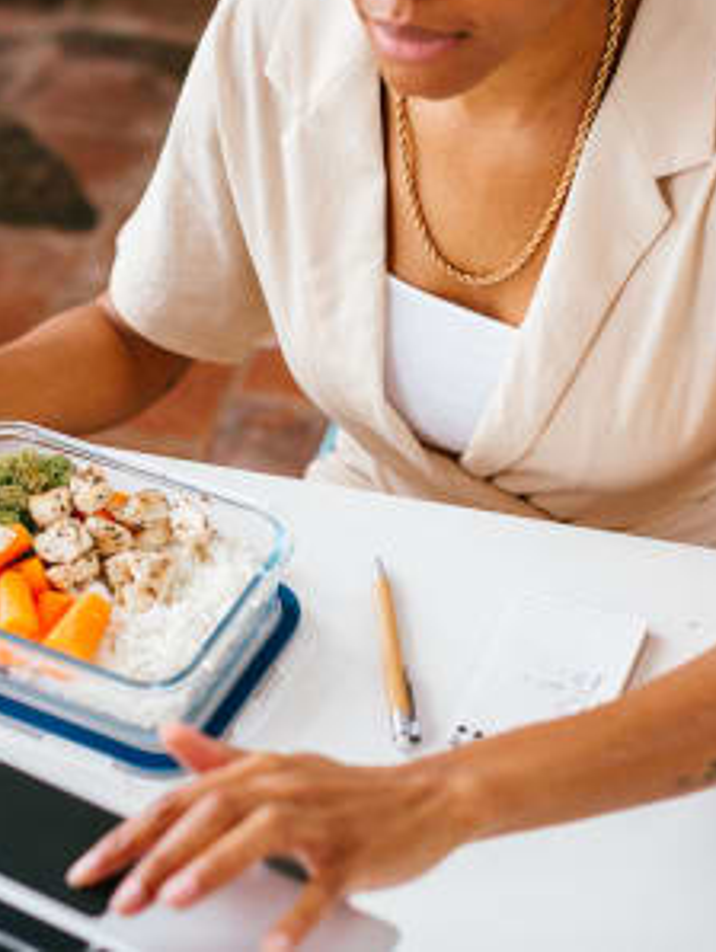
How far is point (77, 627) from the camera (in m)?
1.096
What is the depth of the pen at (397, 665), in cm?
116.8
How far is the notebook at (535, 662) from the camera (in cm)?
118.6
